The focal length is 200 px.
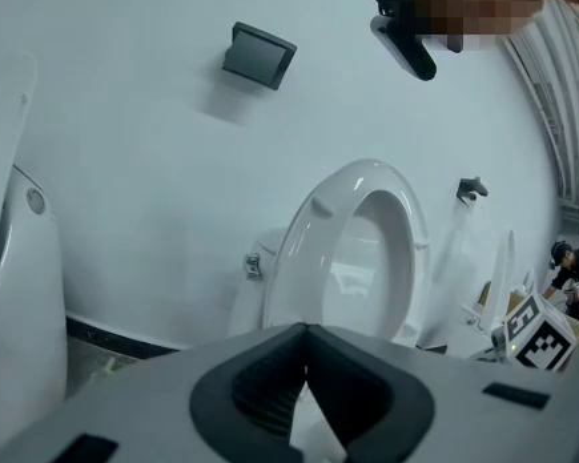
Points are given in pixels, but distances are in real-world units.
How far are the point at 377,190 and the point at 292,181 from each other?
300mm

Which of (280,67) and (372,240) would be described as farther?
(280,67)

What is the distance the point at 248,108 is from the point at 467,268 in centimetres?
144.3

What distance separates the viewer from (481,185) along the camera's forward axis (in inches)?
29.21

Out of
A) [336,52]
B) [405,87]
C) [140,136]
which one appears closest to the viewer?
[140,136]

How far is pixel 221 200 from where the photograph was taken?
0.555 m

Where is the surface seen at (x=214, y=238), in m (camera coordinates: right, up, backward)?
(-0.219, -0.022, -0.574)

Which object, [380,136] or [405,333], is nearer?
[405,333]

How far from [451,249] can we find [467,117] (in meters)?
0.715

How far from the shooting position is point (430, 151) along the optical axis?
2.326ft

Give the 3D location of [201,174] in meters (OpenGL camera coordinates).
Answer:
(-0.246, 0.157, -0.528)

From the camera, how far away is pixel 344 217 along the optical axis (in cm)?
32.1

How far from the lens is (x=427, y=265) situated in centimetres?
38.9

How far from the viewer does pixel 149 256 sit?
536 mm

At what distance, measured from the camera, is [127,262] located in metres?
0.519

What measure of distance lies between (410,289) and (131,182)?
743mm

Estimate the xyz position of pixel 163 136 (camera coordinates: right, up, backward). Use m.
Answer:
(-0.350, 0.260, -0.475)

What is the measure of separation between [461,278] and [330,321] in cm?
117.4

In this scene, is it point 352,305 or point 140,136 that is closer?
point 352,305

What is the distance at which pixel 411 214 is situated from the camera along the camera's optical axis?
14.82 inches

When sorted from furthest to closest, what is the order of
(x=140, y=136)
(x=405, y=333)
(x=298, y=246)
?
(x=140, y=136) → (x=405, y=333) → (x=298, y=246)

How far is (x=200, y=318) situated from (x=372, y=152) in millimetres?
815

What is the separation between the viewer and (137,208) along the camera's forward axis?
0.498 metres
